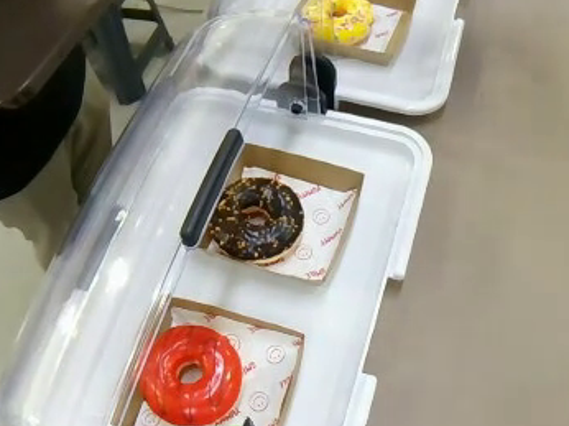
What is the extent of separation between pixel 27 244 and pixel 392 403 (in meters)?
1.42

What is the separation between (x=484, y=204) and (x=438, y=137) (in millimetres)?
100

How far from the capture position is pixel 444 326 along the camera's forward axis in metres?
0.55

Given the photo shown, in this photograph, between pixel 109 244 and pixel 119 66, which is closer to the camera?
pixel 109 244

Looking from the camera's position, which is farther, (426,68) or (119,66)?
(119,66)

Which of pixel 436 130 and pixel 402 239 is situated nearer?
pixel 402 239

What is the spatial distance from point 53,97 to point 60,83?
2.4cm

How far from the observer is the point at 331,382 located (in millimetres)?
516

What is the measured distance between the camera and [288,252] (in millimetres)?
575

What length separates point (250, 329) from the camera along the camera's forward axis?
544 mm

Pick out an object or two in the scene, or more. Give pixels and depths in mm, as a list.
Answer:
- desk (522, 209): 606 mm

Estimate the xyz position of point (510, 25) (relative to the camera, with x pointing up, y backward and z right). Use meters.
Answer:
(0.264, -0.757, 0.305)

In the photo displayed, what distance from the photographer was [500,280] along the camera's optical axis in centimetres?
56.6

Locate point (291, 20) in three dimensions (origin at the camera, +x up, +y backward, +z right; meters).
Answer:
(0.169, -0.507, 0.003)

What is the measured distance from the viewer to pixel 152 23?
6.970 ft

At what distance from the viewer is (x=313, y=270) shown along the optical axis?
572 millimetres

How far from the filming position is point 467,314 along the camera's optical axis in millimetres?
550

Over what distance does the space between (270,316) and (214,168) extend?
19.5 cm
